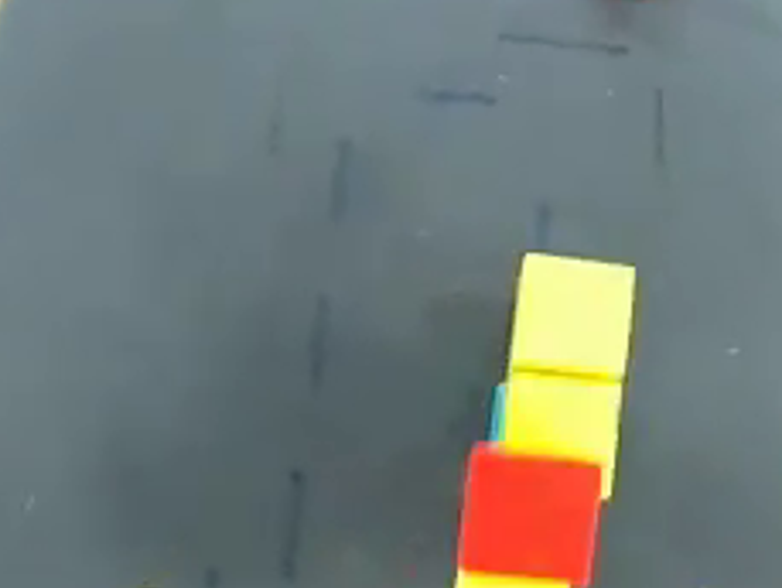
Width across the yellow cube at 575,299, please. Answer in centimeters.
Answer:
3.1 cm
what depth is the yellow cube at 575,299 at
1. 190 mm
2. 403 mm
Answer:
1. 190 mm
